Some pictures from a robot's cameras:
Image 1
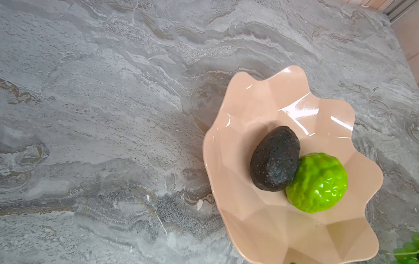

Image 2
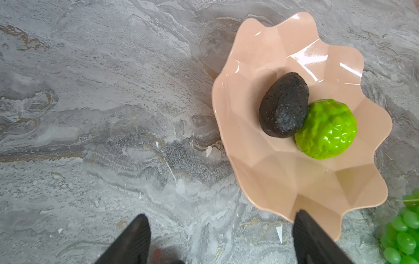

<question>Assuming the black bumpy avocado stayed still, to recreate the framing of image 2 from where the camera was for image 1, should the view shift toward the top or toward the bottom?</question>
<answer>toward the bottom</answer>
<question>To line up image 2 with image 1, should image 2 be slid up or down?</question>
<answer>down</answer>
